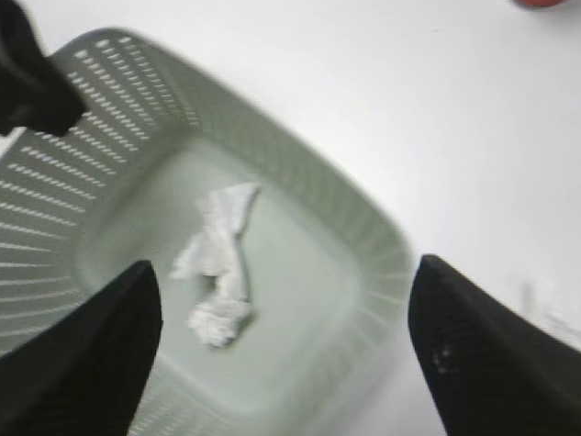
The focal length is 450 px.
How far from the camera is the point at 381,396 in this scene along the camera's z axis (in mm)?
297

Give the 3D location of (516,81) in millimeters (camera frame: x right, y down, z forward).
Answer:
(162, -98, 321)

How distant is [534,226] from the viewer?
0.988 feet

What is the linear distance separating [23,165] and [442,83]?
0.28 meters

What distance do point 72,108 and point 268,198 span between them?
14.7 cm

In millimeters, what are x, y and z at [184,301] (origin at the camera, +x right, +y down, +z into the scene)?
(-71, 56, 307)

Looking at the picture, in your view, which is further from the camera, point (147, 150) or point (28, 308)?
point (147, 150)

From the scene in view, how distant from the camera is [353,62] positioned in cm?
34.5

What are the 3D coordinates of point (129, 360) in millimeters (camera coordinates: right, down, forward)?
(-35, 31, 101)

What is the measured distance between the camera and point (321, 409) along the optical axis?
301mm

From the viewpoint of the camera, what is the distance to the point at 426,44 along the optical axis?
0.34 meters

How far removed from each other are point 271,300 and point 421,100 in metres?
0.18

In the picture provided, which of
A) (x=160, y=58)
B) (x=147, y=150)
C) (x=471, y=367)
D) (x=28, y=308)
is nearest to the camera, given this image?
(x=471, y=367)

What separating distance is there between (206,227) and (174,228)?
0.02m

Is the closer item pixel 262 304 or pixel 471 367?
pixel 471 367

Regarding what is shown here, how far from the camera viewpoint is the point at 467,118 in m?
0.32

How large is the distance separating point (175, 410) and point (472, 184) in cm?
24.3

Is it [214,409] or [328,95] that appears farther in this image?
[328,95]

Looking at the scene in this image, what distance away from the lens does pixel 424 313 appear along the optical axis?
11.2cm

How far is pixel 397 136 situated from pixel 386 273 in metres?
0.10

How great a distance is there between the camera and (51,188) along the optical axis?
0.26m

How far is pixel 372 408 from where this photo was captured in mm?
297

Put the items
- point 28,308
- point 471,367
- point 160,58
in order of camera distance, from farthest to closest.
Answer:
1. point 28,308
2. point 160,58
3. point 471,367
